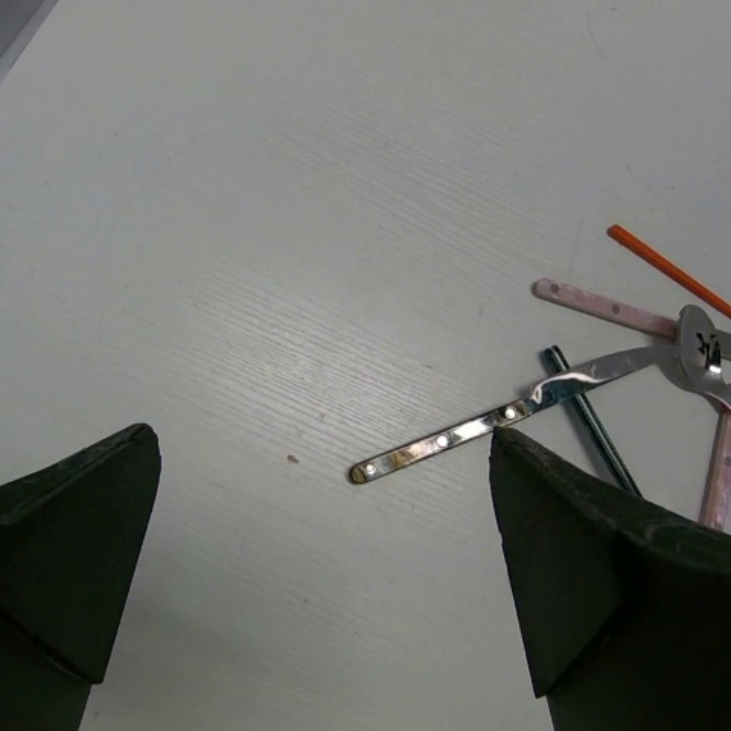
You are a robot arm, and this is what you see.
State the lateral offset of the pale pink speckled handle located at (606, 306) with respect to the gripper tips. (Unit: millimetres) right 181
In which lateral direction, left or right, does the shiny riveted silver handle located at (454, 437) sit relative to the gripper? right
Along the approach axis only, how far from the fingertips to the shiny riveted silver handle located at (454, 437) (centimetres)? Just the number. 11.8
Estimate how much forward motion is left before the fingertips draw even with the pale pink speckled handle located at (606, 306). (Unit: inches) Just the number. 8.1
